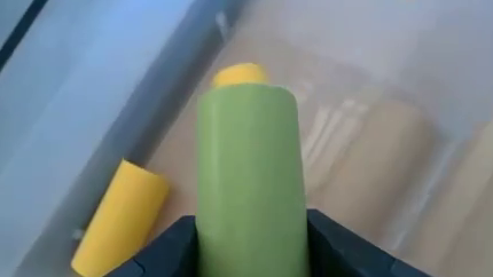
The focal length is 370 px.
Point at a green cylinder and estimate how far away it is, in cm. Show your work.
Pixel: (251, 220)
Opposite edges: (197, 210), (305, 209)
Apparent size = √((305 − 197)² + (210 − 209)²) = 108 px
Physical size ≈ 2.6 cm
Distance from the camera = focal length × physical size ÷ apparent size = 370 × 2.6 ÷ 108 = 8.9 cm
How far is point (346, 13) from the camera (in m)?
0.211
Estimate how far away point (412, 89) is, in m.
0.191
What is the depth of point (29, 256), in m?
0.199
